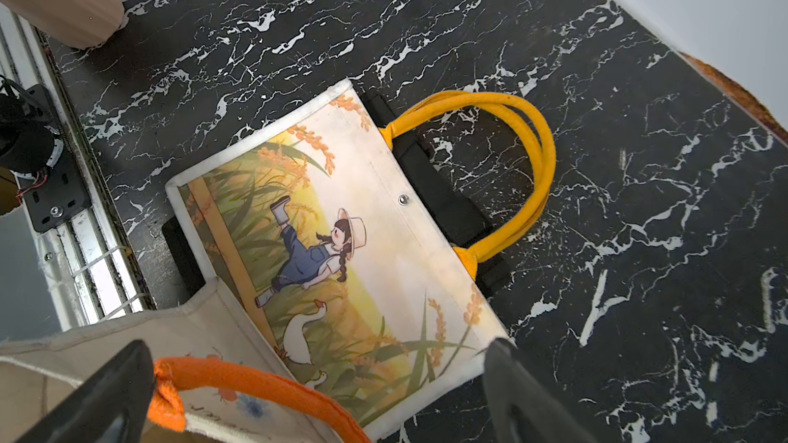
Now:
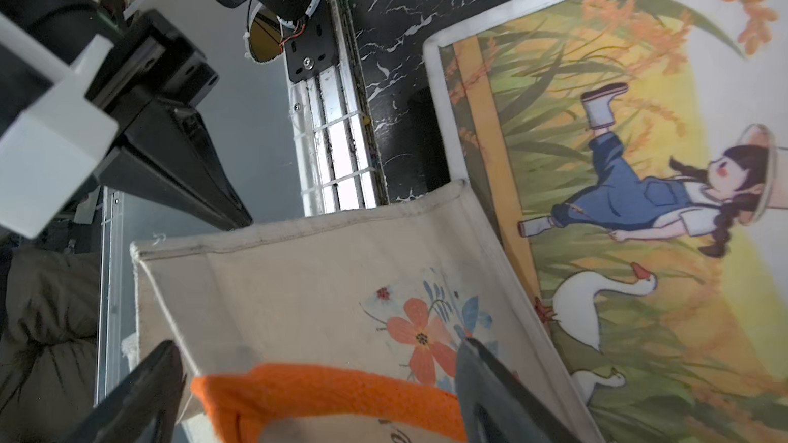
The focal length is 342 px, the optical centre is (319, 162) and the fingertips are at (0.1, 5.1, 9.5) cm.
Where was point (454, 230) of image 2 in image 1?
[216, 316]
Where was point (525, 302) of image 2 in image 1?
[270, 352]
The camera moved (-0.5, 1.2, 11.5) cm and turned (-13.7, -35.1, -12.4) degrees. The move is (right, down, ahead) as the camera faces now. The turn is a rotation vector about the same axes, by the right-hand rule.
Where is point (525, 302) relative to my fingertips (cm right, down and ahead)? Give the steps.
Same point in image 1: (270, 352)
Lens distortion: small
With the camera's turn undone = (270, 352) rotated by (13.7, 35.1, 12.4) degrees = (453, 273)
Disparity in x = 453 - 525 = -72 px
Pixels from centre = 453 - 319 = 134 px
Depth = (focal length * move right - pixels from centre * move ahead) / disparity = (342 * (-0.5) - 134 * 11.5) / (-72) = (-171 - 1541) / (-72) = -1712 / (-72) = 23.8 cm
Right of the camera ≈ 14.4 cm
Down from the camera ≈ 9.1 cm
From the fingertips = (right, down, depth) - fingertips = (14.4, 9.1, 23.8) - (0.1, 5.1, 9.5) = (14.3, 4.0, 14.3) cm
Between the fingers? no
